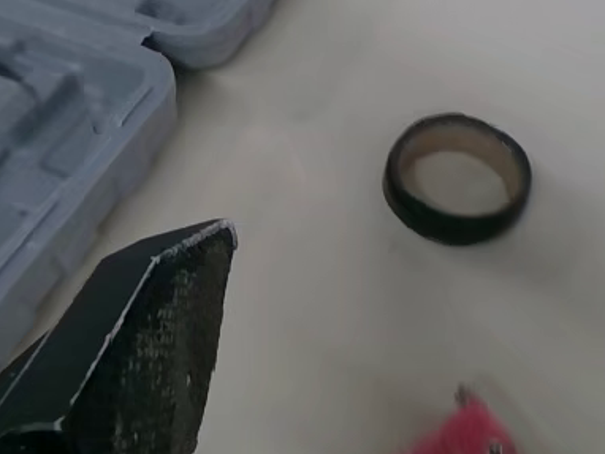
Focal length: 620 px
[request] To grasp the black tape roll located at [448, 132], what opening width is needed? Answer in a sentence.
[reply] The breadth of the black tape roll located at [448, 132] is about 4.2 centimetres.
